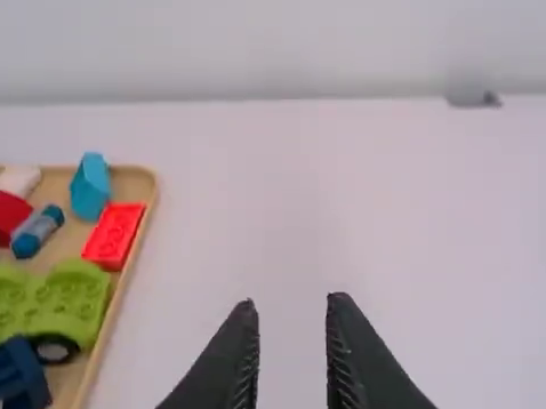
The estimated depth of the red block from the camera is 35 centimeters.
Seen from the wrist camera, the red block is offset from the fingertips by 14 centimeters left.
